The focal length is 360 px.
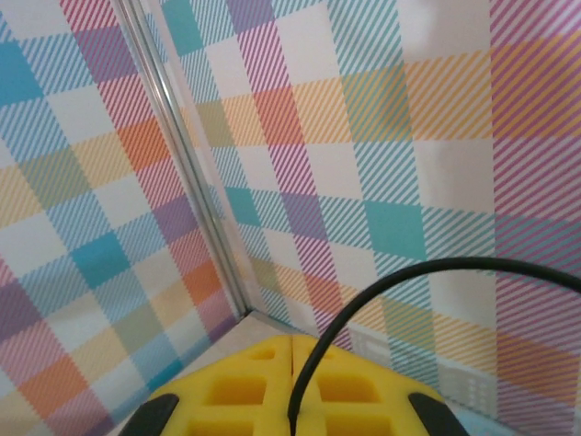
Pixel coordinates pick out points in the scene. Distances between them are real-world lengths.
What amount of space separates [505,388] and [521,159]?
0.343 metres

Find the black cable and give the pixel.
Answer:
(456, 262)

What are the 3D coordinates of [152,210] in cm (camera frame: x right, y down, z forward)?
(-29.3, -1.7, 75.9)

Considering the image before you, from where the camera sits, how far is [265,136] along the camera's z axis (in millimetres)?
608

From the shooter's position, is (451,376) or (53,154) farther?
(53,154)

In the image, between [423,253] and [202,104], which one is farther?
[202,104]

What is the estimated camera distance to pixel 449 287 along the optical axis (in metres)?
0.496

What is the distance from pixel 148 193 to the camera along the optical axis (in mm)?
748

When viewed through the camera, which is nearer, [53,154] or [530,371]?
[530,371]

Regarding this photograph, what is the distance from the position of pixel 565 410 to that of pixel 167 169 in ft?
2.534

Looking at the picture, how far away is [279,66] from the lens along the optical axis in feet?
1.692

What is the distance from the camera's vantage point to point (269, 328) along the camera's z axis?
844 mm

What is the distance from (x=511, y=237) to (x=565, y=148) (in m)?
0.113

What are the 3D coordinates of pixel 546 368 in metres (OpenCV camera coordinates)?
(0.321, 0.189, 0.453)

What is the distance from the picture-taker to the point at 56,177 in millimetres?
625

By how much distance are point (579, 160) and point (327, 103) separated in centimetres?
28.7

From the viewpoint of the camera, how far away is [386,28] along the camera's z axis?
1.289 ft

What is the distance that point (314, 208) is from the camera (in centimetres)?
60.8
